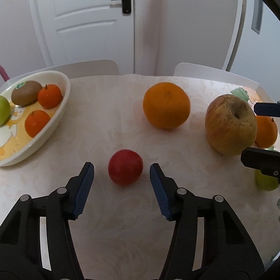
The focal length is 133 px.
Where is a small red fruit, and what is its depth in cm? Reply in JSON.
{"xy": [125, 167], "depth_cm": 10.7}
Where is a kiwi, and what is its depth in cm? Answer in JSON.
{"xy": [26, 93], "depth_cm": 17.1}
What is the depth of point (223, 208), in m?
0.051
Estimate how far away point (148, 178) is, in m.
0.123
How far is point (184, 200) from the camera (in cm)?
6.5
